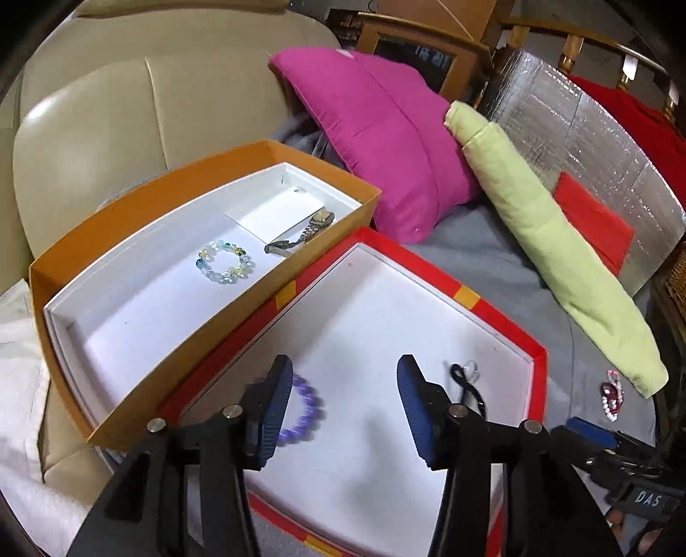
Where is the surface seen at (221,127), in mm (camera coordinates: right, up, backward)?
(-173, 238, -291)

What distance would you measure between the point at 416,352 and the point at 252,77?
18.24 inches

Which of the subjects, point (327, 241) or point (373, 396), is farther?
point (327, 241)

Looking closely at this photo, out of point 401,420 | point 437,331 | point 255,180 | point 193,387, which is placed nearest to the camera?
point 193,387

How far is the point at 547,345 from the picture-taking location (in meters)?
0.289

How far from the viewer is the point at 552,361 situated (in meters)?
0.272

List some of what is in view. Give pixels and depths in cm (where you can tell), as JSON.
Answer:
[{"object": "orange box", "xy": [128, 206], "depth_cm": 19.6}, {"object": "watch", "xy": [306, 236]}, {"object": "pale beaded bracelet", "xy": [224, 267]}]

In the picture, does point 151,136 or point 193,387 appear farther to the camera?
point 151,136

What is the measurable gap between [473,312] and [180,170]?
0.366m

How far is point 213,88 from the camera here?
26.0cm

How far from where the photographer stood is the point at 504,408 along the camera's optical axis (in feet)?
0.667

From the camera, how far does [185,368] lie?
142 mm

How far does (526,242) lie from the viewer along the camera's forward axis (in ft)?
1.202

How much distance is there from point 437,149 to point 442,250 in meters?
0.165

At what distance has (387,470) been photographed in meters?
0.156

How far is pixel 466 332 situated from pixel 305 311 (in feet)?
0.546

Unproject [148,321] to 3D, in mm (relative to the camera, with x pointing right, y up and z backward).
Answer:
(-164, -24, -178)

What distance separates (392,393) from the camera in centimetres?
19.6
